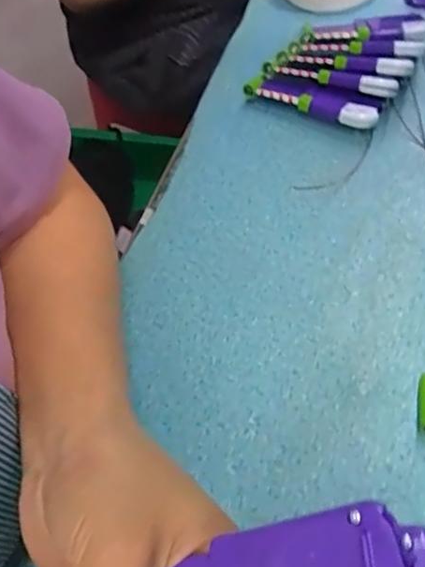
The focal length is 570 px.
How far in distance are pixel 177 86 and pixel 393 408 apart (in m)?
0.623

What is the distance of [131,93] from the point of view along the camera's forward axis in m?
0.867

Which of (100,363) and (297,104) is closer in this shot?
(100,363)

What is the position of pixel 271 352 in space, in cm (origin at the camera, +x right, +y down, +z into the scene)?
(3.8, 4.4, 36.2)

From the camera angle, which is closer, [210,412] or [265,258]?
[210,412]

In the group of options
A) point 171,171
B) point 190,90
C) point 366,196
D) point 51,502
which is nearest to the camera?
point 51,502

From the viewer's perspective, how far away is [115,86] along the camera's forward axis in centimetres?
87.8

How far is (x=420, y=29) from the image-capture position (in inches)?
20.12

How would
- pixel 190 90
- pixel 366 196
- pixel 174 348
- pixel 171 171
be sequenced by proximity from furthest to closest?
pixel 190 90
pixel 171 171
pixel 366 196
pixel 174 348

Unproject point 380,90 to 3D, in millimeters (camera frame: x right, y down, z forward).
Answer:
(138, -158, 453)

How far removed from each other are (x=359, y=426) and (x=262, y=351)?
7.6 cm

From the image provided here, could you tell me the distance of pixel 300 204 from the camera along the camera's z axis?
16.76 inches

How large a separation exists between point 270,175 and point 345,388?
0.621ft

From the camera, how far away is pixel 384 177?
0.432 m

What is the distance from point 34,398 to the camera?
0.881ft

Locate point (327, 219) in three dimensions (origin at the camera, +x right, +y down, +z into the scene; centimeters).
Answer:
(8.5, -4.7, 41.6)

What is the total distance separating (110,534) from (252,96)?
1.292ft

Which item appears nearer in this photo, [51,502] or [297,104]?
[51,502]

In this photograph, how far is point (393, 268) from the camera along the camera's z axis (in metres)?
0.382

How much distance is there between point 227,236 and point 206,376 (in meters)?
0.112

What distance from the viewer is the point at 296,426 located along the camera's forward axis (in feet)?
1.087

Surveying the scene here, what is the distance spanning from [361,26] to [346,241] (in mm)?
252

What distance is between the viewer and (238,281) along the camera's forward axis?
0.397 metres
